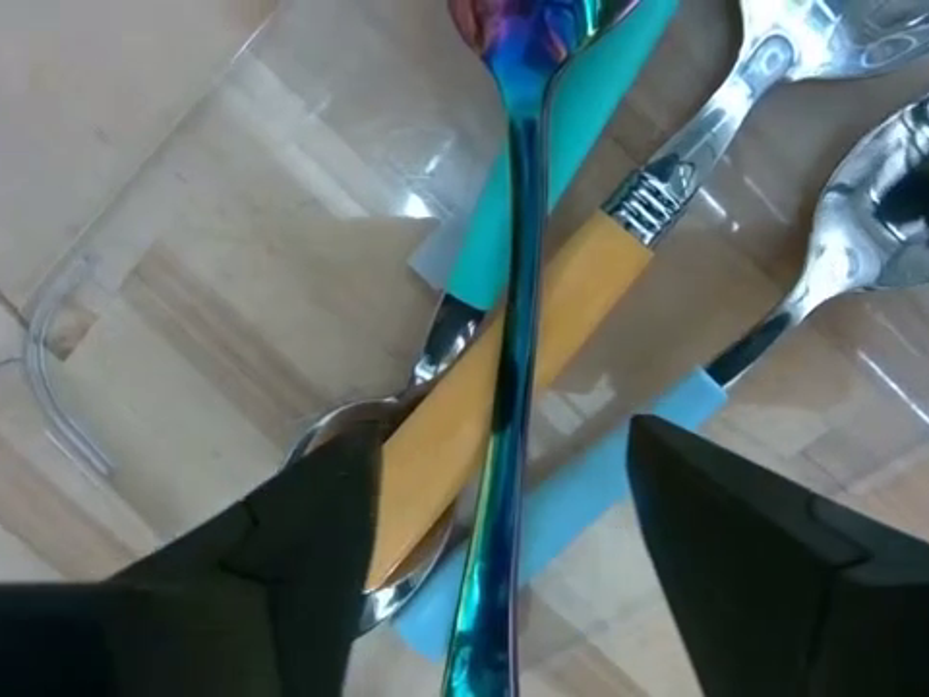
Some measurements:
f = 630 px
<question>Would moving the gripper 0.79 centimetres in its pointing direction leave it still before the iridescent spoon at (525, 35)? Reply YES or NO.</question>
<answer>YES.</answer>
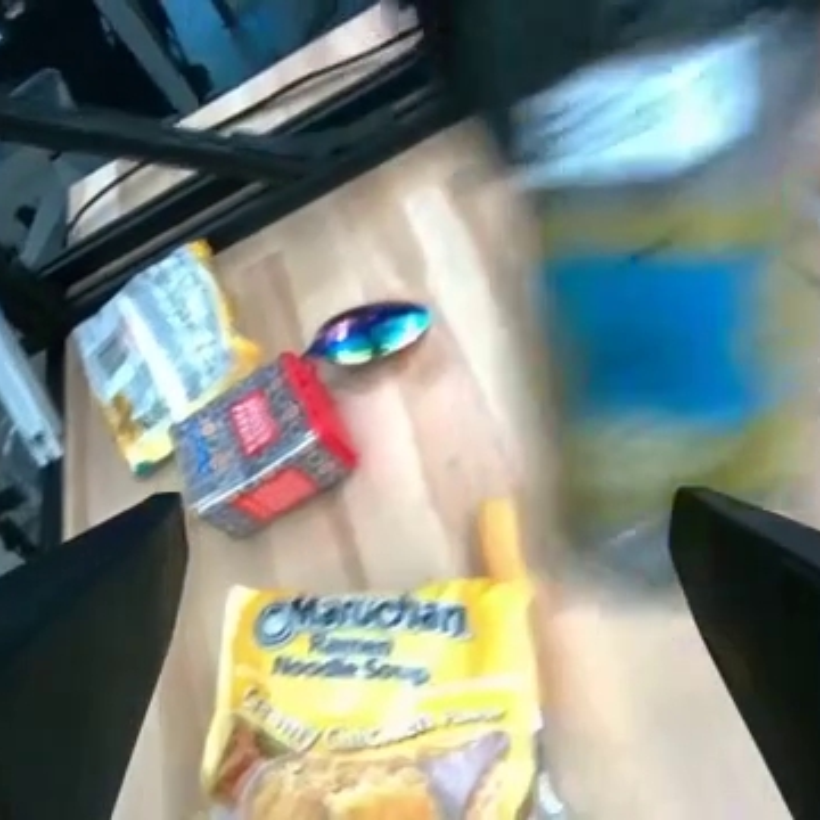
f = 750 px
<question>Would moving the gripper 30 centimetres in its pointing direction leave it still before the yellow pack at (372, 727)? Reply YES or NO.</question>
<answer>NO.</answer>
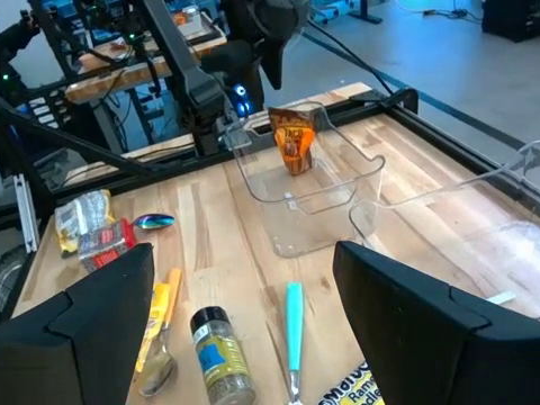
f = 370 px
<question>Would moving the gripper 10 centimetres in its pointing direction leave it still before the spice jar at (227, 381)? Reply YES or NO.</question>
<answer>YES.</answer>
